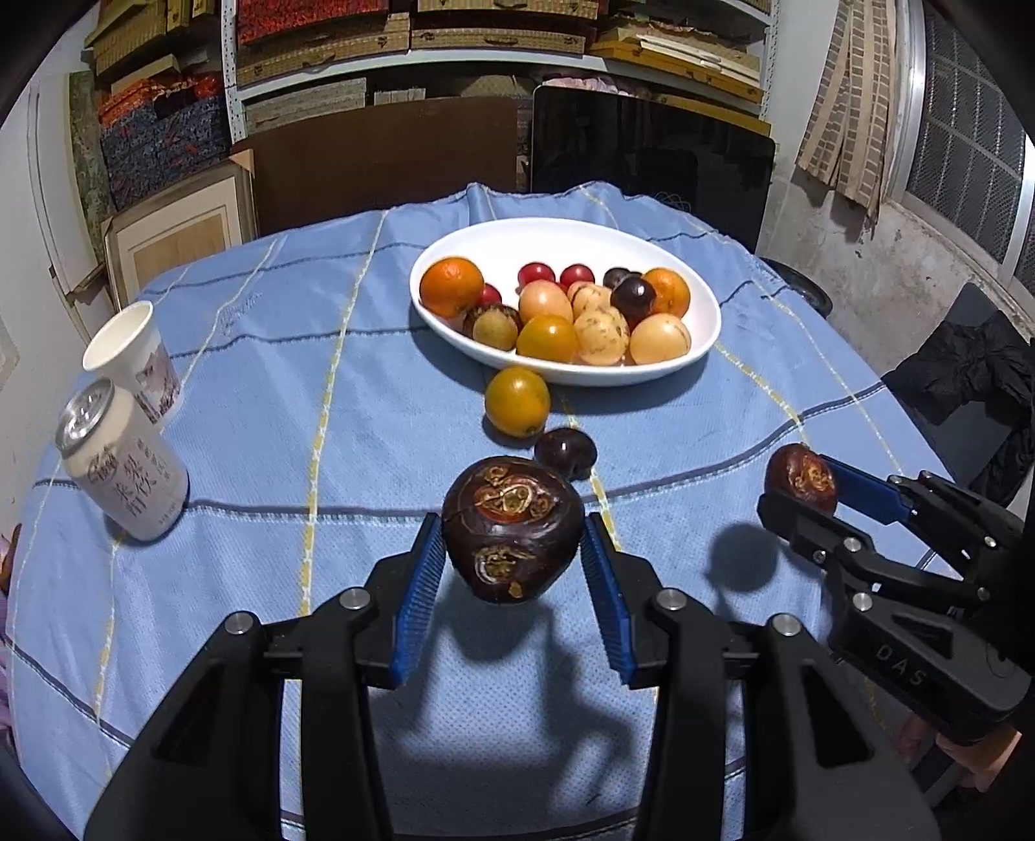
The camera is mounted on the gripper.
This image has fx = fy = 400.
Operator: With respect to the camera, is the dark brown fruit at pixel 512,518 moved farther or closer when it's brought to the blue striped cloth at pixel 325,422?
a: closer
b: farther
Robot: b
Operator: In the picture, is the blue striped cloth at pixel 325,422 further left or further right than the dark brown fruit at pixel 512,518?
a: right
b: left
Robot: b
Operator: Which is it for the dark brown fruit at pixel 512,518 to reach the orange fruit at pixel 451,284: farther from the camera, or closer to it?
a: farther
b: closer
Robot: a
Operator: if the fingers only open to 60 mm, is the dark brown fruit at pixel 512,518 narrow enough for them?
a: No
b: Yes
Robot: b
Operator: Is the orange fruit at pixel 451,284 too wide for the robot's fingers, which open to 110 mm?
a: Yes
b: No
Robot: b
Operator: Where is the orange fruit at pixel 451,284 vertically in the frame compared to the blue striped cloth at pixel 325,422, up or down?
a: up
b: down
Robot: a
